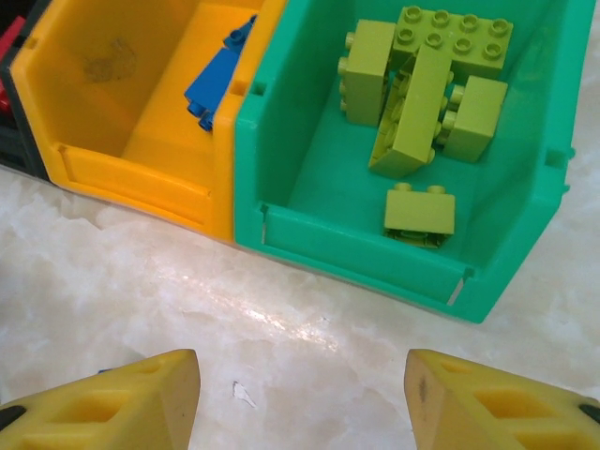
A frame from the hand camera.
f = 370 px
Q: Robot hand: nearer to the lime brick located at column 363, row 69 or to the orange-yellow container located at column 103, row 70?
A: lime brick
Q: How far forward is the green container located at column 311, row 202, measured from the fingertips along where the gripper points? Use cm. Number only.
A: 13.1
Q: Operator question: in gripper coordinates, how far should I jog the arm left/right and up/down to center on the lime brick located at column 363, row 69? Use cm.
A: right 3.1, then up 6.4
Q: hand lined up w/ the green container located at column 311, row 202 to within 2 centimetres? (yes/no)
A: Yes.
